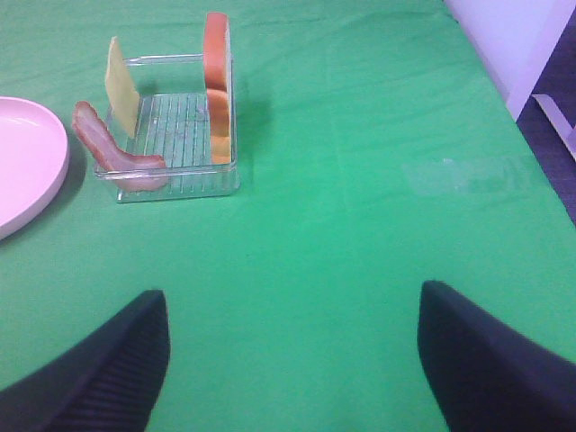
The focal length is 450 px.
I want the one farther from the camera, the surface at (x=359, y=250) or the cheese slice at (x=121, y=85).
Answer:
the cheese slice at (x=121, y=85)
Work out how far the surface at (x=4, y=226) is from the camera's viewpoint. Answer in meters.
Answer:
0.407 meters
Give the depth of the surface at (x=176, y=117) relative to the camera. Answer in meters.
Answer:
0.541 meters
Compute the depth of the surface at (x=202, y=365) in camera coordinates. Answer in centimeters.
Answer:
35.3 centimeters
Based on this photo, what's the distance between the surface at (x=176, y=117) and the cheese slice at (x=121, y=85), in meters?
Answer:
0.071 meters
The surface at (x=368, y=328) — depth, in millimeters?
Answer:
372 millimeters
